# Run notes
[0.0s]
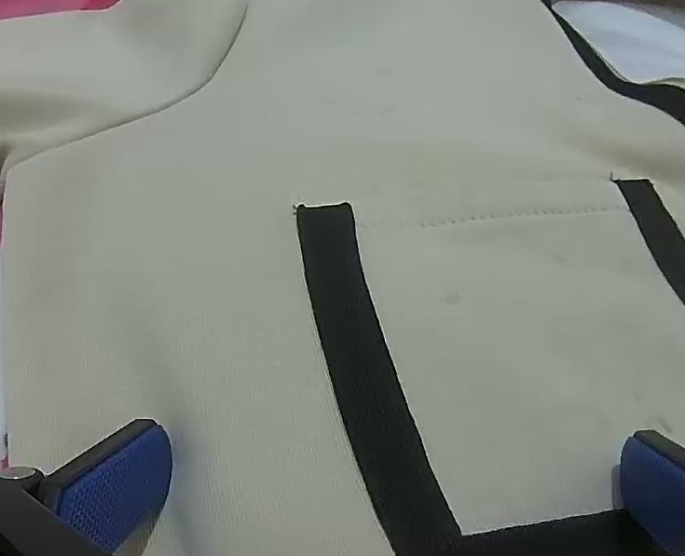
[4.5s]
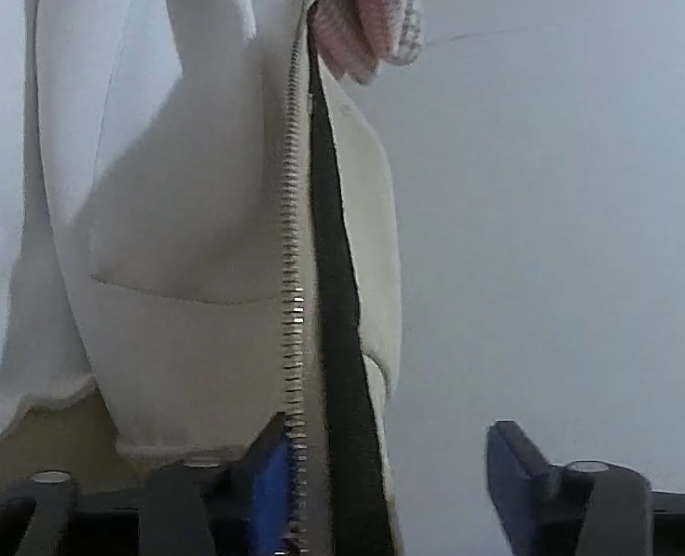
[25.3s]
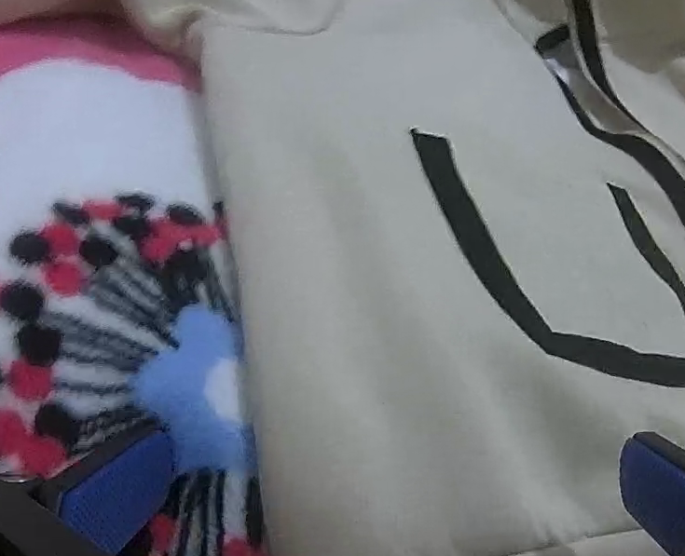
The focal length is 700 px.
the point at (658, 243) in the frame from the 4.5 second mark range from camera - 1.29 metres
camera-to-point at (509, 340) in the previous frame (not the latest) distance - 1.35 metres
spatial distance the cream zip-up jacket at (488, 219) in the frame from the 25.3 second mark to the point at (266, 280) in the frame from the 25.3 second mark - 0.10 metres
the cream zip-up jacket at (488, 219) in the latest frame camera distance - 0.24 metres
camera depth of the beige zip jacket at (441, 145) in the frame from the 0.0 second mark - 0.24 metres
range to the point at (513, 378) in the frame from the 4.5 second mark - 1.34 metres
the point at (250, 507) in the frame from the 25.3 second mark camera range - 0.14 metres
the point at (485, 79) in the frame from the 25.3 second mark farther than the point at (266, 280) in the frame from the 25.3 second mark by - 0.16 metres
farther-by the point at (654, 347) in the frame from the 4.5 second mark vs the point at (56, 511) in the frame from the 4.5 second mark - 1.19 metres
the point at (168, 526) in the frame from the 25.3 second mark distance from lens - 0.13 metres
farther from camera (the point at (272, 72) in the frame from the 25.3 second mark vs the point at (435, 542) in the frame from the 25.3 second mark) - the point at (272, 72) in the frame from the 25.3 second mark
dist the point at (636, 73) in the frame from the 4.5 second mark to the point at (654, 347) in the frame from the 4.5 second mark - 0.57 metres
